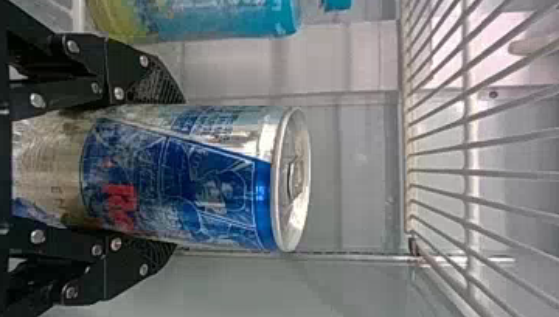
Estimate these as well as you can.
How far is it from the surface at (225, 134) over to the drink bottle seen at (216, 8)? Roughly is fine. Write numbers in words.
Eighteen centimetres.

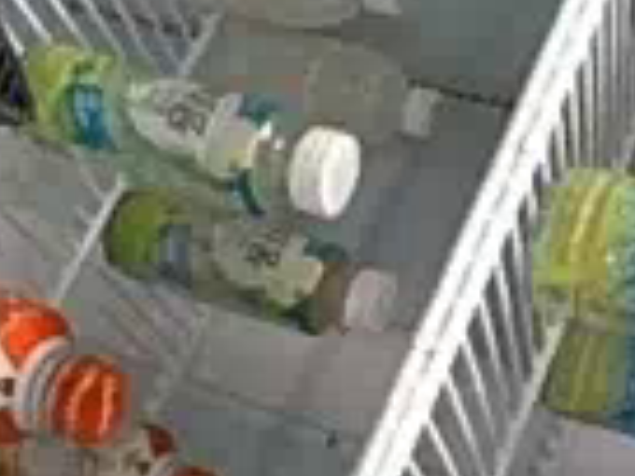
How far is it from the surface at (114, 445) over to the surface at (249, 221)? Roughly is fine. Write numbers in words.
Fifteen centimetres.

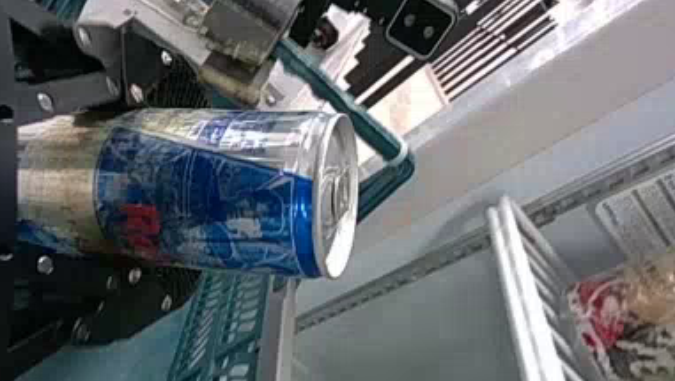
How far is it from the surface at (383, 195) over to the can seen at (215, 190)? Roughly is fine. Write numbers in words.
Fifteen centimetres.

